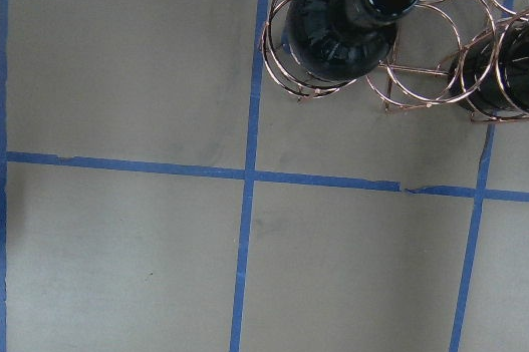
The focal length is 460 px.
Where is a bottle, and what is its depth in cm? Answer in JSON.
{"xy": [341, 28], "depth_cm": 25.9}
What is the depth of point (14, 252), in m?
0.470
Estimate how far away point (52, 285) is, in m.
0.477
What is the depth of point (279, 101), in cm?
45.3
